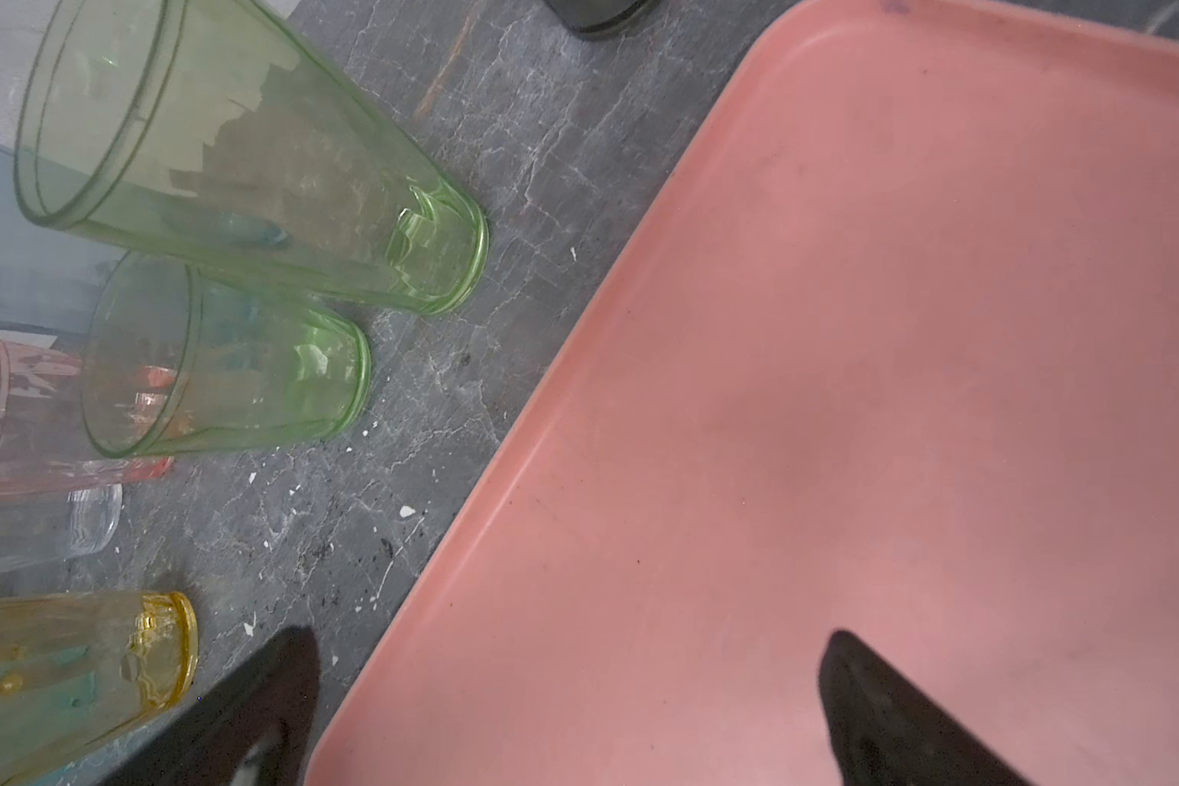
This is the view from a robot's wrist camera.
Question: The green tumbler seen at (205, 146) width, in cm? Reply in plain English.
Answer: 7.4 cm

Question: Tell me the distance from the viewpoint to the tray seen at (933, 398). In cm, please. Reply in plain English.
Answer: The depth is 15.1 cm.

